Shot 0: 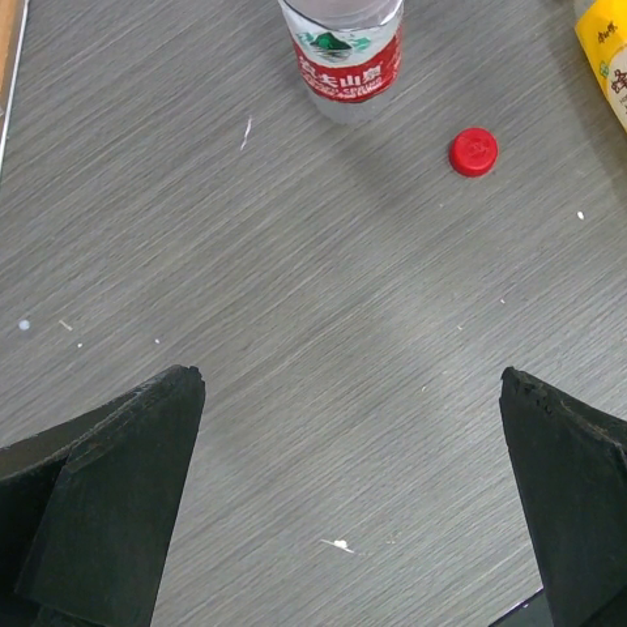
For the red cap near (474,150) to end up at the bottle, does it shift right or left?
left
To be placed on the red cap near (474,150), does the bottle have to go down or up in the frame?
down
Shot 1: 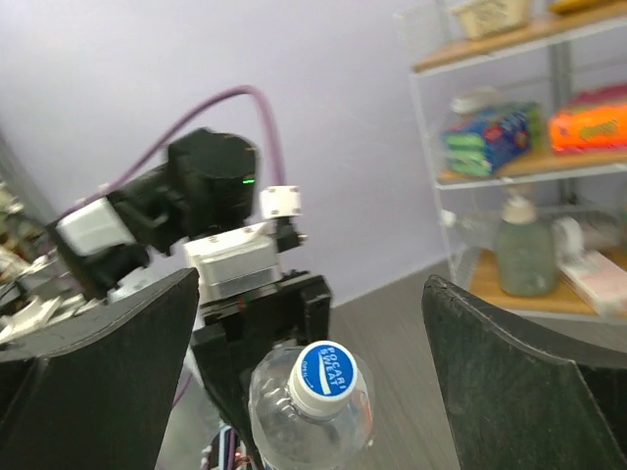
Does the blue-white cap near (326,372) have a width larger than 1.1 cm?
yes
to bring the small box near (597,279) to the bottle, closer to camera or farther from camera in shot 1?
closer
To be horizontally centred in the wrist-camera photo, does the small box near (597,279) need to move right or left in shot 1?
left
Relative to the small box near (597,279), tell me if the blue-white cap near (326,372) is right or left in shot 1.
left
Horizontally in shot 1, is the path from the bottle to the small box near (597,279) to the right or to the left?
right
